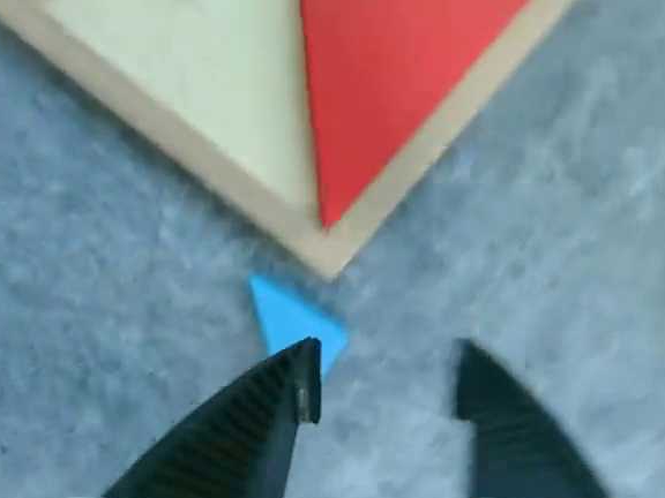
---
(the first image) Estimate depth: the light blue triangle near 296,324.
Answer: 15.2 centimeters
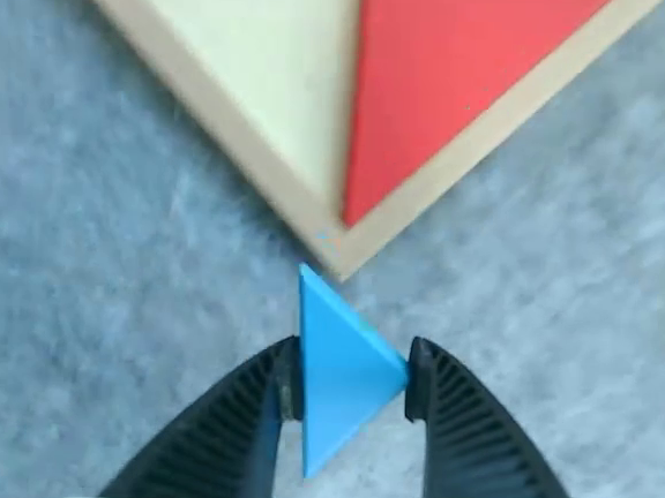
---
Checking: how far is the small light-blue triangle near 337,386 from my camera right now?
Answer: 12.0 centimeters
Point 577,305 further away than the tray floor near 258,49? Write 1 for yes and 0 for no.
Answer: 1
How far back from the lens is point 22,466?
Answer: 15.3 centimeters
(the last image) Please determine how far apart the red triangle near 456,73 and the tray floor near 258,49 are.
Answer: 5.2 centimeters
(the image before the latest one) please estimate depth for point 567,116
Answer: 15.4 centimeters
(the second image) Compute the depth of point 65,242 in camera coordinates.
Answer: 14.5 centimeters
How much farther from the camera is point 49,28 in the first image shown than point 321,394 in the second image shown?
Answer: 2.2 centimeters
